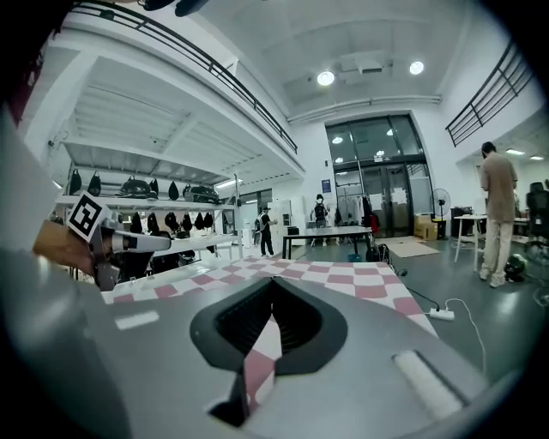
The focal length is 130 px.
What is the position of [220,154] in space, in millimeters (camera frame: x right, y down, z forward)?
(-1354, -1488, 2980)

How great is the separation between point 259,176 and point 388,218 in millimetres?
4878

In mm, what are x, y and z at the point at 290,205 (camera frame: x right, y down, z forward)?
(566, -284, 4518)

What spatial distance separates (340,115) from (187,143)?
515.3 cm

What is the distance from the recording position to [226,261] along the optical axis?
1876 mm

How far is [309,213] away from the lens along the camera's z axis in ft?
14.90

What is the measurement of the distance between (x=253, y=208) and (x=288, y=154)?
3.05 meters

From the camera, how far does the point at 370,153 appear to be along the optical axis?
3795 mm

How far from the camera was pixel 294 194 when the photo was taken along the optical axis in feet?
15.85

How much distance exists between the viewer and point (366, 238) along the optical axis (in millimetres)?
1381

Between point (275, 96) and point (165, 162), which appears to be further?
point (275, 96)

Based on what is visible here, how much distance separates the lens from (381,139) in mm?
3564

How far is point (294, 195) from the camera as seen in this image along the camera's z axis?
4828 mm

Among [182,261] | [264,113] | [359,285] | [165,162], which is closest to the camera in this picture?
[359,285]

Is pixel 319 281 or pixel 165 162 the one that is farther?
pixel 165 162

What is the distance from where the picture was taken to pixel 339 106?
3.59 m

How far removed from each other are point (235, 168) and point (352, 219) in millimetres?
4066

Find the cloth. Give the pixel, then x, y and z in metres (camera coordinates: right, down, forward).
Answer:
[343, 279], at (0.229, 0.218, 0.371)
